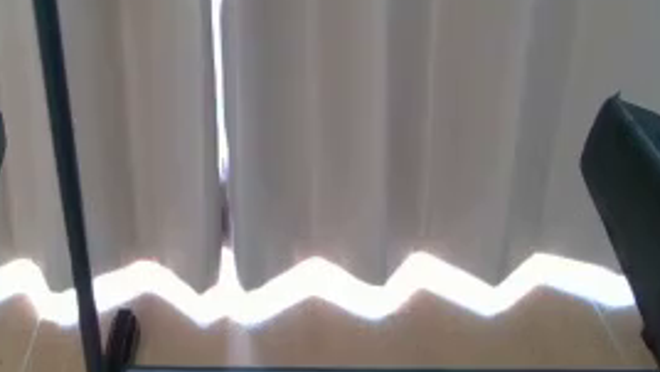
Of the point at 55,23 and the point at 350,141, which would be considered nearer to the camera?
the point at 55,23

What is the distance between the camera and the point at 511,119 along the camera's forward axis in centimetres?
106.9

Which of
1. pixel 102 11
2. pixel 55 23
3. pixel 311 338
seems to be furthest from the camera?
pixel 311 338

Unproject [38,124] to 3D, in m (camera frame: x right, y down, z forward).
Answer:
(-0.393, -0.083, 1.036)

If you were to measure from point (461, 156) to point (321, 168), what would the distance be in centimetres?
18.6

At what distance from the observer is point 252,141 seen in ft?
3.486

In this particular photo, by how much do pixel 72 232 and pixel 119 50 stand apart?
26.6 cm

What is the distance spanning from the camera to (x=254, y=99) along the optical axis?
1034 mm

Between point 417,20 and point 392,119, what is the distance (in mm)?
135

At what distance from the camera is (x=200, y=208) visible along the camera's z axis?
3.664 feet

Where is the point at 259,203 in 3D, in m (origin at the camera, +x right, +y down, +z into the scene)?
(-0.102, 0.023, 1.112)

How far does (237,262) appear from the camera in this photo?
115.2 cm

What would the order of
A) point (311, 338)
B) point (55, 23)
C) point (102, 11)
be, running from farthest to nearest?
point (311, 338), point (102, 11), point (55, 23)

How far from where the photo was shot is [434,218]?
1141 millimetres

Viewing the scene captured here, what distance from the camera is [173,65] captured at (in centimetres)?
100.9

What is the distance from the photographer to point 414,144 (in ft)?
3.539

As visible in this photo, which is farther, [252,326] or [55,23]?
[252,326]

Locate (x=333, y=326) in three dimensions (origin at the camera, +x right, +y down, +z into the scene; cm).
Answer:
(0.0, 19.5, 113.7)

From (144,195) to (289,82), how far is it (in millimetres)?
264

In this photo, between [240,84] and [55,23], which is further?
[240,84]

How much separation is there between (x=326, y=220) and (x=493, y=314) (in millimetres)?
272

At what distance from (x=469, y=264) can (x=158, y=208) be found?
44.9 centimetres

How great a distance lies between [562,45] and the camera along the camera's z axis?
102.1 cm
